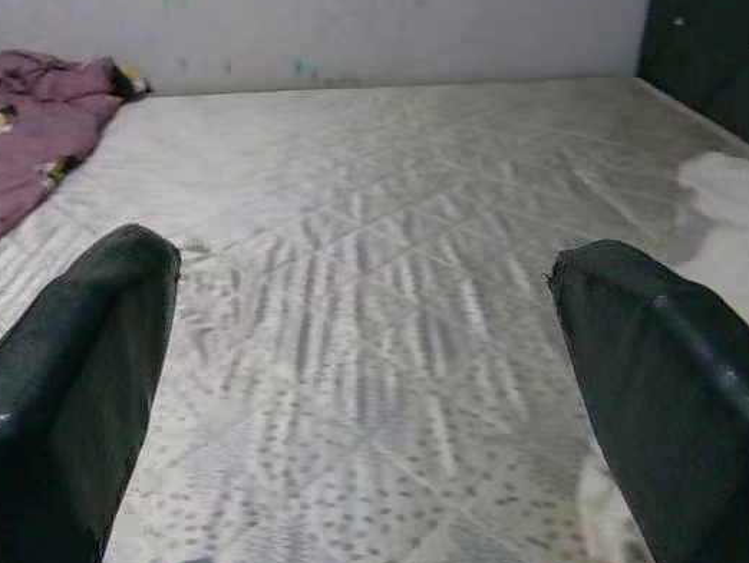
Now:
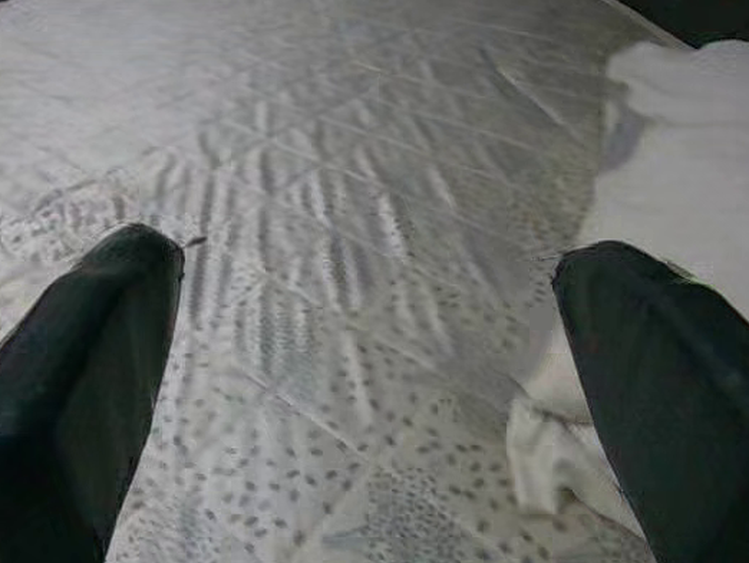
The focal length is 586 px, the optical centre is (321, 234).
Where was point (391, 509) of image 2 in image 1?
[471, 550]
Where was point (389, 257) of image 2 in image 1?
[471, 333]
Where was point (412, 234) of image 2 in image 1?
[492, 315]
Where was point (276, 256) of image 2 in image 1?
[370, 327]
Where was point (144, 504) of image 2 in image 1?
[257, 524]
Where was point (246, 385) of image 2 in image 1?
[344, 433]
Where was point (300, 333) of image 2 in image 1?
[391, 393]
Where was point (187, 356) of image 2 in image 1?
[293, 405]
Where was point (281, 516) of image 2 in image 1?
[374, 545]
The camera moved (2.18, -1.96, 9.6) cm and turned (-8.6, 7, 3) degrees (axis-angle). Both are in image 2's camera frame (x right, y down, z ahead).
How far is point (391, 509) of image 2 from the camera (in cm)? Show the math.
Same point in image 1: (471, 550)
Lens distortion: small
Without the rotation = (471, 550) rotated by (8.6, -7, -3) degrees = (402, 433)
Shift in y = 433 − 509 = -76 px
Pixels from centre = 433 − 234 = 199 px
Depth = (focal length × move down − pixels from centre × move ahead) / shift = (586 × (-1.96) − 199 × 9.6) / (-76) = (-1148.56 − 1910.4) / (-76) = -3058.96 / (-76) = 40.2 cm
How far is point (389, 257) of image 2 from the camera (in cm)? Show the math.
Same point in image 1: (471, 333)
Lens distortion: small
Without the rotation = (471, 333) rotated by (8.6, -7, -3) degrees = (398, 237)
Shift in y = 237 − 257 = -20 px
Pixels from centre = 237 − 234 = 3 px
Depth = (focal length × move down − pixels from centre × move ahead) / shift = (586 × (-1.96) − 3 × 9.6) / (-20) = (-1148.56 − 28.8) / (-20) = -1177.36 / (-20) = 58.9 cm
